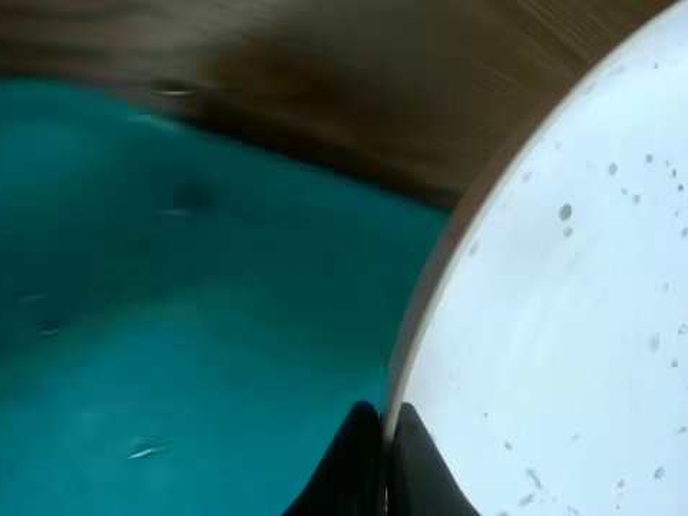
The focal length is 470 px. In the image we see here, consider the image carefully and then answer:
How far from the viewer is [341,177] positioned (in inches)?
9.45

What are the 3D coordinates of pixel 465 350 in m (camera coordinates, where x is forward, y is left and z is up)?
(0.100, -0.027, -0.020)

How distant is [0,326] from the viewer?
193mm

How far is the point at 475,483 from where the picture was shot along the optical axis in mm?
115

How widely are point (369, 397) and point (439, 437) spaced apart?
0.183 metres

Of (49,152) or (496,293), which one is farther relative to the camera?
(49,152)

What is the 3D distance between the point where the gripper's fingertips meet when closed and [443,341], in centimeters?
2.2

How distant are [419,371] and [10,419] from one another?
0.629 feet

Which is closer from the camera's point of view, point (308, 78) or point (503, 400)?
point (503, 400)

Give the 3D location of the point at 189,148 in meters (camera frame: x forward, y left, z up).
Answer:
(0.202, 0.064, 0.046)

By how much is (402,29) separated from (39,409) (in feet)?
0.791

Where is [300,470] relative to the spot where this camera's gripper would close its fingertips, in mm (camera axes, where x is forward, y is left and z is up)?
(182, 32, -92)

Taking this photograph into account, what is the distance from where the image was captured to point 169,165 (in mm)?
201

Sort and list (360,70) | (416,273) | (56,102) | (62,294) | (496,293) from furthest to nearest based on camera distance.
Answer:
1. (416,273)
2. (360,70)
3. (62,294)
4. (56,102)
5. (496,293)

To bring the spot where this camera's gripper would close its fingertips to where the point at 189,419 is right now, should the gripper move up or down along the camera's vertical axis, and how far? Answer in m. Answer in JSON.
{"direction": "down", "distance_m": 0.047}

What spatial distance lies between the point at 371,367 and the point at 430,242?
0.083 m

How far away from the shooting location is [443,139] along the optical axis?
26.1 cm

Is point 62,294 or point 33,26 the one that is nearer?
point 33,26

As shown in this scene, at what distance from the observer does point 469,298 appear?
0.312 ft

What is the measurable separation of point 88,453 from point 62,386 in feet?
0.121

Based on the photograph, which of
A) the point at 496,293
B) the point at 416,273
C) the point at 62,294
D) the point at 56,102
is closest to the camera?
the point at 496,293

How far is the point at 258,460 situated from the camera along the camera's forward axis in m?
0.263

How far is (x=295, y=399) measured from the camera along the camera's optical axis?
0.861ft

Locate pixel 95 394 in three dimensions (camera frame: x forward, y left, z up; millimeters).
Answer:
(215, 110, -61)

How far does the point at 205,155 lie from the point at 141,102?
3.1 centimetres

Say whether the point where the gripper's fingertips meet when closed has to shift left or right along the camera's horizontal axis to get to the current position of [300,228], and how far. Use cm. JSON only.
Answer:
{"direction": "left", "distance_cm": 2.8}

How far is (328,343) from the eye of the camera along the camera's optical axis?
26.2 centimetres
